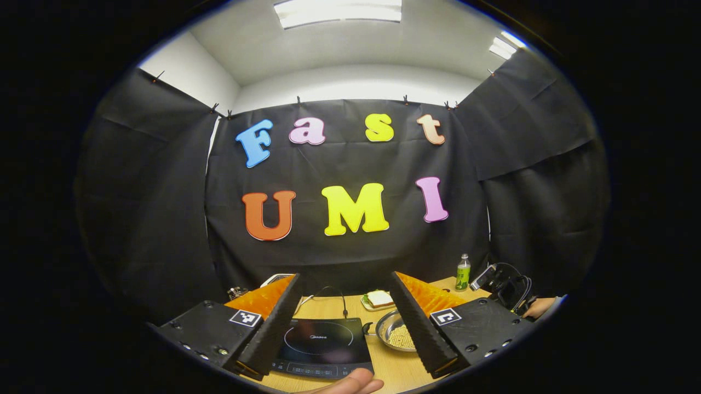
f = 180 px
### Distance of the point at (405,174) relative to the point at (431,99) (centimeters)?
105.0

### Distance of the point at (407,167) relative to the point at (388,251) (centimeters)?
55.8

### Distance of the point at (227,256) relative to the point at (238,210) (centimeters)?
30.4

### Give me the depth of the point at (407,167). In centimeters, please.
97.1

### Which is nearer in depth, the point at (405,174) or the point at (431,99)?
point at (405,174)

### i need the depth for the point at (238,210)
In centimeters, please.
82.4

### i need the depth for the point at (388,251)
In centimeters, please.
86.8

